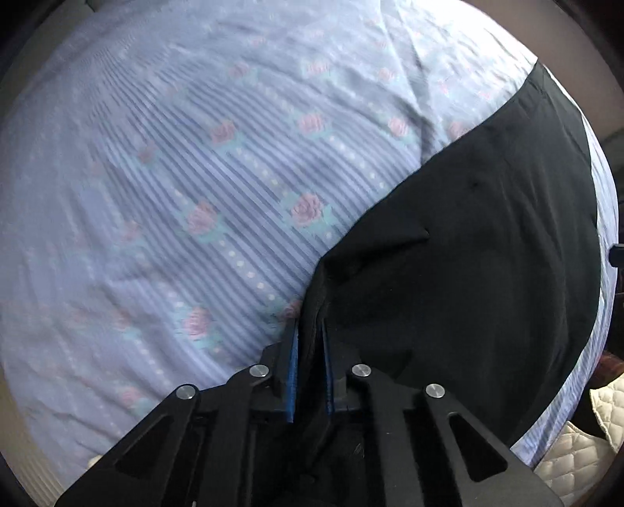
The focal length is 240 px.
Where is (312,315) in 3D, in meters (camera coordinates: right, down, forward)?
(0.001, 0.026, 0.125)

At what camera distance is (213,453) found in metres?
0.042

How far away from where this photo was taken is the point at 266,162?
145 millimetres

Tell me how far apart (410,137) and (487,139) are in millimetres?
91

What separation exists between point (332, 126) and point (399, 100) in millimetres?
70

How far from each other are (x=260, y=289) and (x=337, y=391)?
0.081 m

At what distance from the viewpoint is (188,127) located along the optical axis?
0.490ft

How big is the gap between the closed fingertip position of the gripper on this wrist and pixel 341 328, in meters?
0.019

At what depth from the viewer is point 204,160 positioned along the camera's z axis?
146 mm

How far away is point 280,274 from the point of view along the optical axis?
137 millimetres

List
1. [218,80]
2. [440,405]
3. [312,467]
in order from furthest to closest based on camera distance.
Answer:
[218,80] > [312,467] > [440,405]

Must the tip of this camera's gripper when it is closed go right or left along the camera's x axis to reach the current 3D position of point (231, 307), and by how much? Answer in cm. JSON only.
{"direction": "left", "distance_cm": 4.7}

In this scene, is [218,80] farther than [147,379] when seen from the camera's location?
Yes

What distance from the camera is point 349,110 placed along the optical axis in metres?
0.151

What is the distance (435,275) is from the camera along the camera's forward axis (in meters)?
0.137

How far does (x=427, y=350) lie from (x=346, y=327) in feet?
0.179

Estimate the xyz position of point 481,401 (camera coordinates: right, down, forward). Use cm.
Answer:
(13.0, 10.3, 12.5)

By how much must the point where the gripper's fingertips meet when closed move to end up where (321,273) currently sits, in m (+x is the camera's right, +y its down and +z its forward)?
(0.007, -0.030, 0.002)

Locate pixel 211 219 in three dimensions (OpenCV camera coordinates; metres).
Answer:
(-0.063, -0.029, 0.141)

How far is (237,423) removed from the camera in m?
0.054

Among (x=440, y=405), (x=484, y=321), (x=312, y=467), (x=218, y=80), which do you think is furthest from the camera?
(x=218, y=80)

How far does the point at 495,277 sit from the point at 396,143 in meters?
0.122

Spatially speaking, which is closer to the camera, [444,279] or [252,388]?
[252,388]

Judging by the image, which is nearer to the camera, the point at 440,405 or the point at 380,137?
the point at 440,405

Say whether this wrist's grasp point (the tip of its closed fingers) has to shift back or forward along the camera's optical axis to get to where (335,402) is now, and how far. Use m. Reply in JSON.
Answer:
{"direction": "back", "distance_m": 0.064}

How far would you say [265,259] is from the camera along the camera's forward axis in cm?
13.9

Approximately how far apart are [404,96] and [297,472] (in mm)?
295
